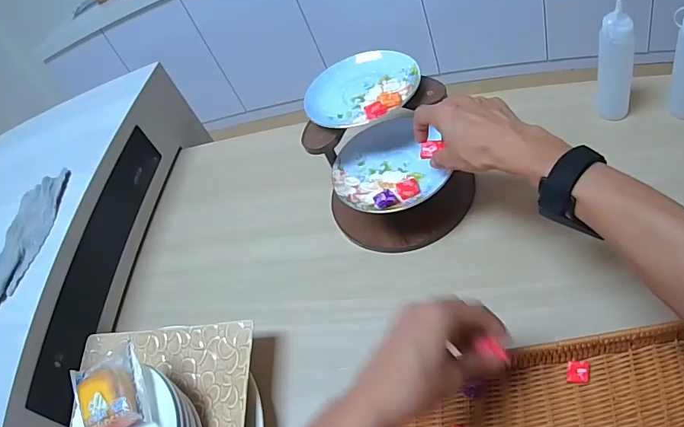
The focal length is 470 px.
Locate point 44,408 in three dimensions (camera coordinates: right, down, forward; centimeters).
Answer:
(-39.8, 25.0, 48.7)

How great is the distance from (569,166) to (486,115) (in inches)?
3.91

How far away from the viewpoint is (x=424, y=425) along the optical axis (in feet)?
1.41

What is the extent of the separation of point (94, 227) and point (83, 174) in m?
0.09

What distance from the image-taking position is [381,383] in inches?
11.40

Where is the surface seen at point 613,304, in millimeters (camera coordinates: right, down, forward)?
(289, 100, 438)

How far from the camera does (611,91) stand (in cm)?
54.6

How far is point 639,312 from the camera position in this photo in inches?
16.68

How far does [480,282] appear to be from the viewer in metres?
0.51

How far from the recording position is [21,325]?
20.33 inches

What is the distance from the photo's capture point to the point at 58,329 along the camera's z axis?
556 millimetres

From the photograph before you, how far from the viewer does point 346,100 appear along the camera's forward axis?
22.65 inches

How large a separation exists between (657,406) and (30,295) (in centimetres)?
76.9

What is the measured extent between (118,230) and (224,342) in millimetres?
308

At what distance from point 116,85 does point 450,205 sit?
2.092 ft

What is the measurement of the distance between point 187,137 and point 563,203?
2.522ft

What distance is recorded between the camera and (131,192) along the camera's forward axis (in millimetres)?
732

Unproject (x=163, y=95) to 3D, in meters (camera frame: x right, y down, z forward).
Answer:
(-0.345, -0.223, 0.836)
